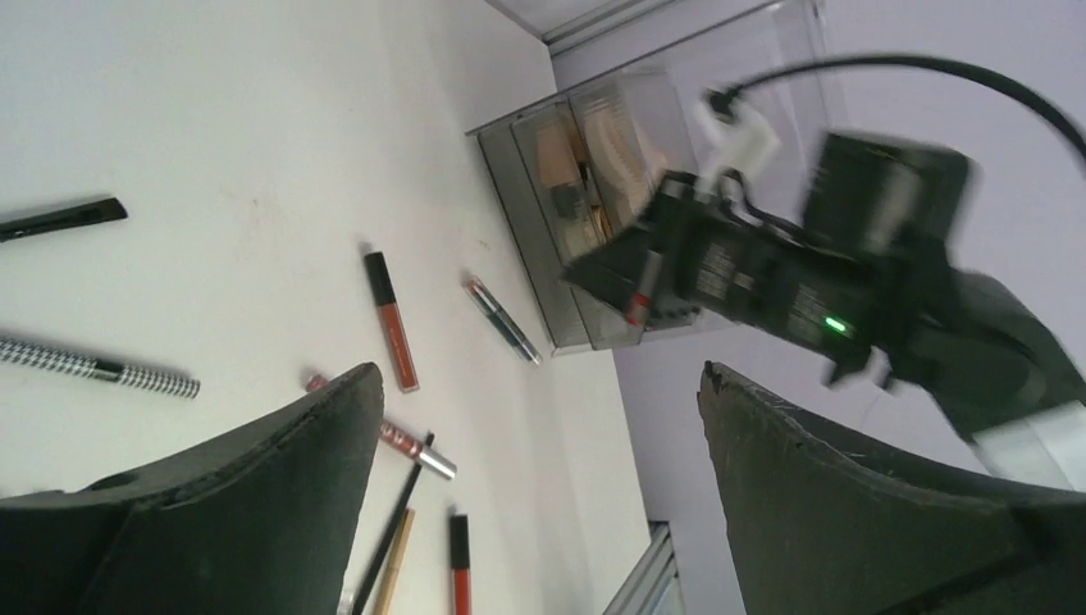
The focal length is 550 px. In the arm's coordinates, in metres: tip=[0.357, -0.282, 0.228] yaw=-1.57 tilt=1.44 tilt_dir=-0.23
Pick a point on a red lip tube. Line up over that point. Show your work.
Red lip tube: pixel (374, 259)
Spot straight below the gripper: (138, 451)
Gap right in the picture ≈ 0.108 m
Gap up in the picture ≈ 0.150 m
Picture right, in the arm's axes = (cos(yaw), sin(yaw)) = (cos(-1.57), sin(-1.57)) = (0.001, -1.000)
Picture up, in the arm's axes = (-sin(yaw), cos(yaw)) = (1.000, 0.001)
Move = gap right · picture right + gap up · picture up = 0.108 · (0.001, -1.000) + 0.150 · (1.000, 0.001) = (0.150, -0.108) m
New position = tip + move = (0.357, -0.282) + (0.150, -0.108) = (0.507, -0.390) m
Distance to move = √(0.150² + (-0.108)²) = 0.185 m
Lined up before the move (within 0.02 m)? 0.185 ≥ 0.02, so no
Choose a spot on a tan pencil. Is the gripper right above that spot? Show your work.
Tan pencil: pixel (386, 590)
Spot straight below the gripper: (138, 451)
Gap right in the picture ≈ 0.165 m
Gap up in the picture ≈ -0.063 m
Picture right, in the arm's axes = (cos(yaw), sin(yaw)) = (cos(-1.57), sin(-1.57)) = (0.001, -1.000)
Picture up, in the arm's axes = (-sin(yaw), cos(yaw)) = (1.000, 0.001)
Move = gap right · picture right + gap up · picture up = 0.165 · (0.001, -1.000) + (-0.063) · (1.000, 0.001) = (-0.063, -0.165) m
New position = tip + move = (0.357, -0.282) + (-0.063, -0.165) = (0.294, -0.447) m
Distance to move = √((-0.063)² + (-0.165)²) = 0.177 m
Lined up (within 0.02 m)? 0.177 ≥ 0.02, so no
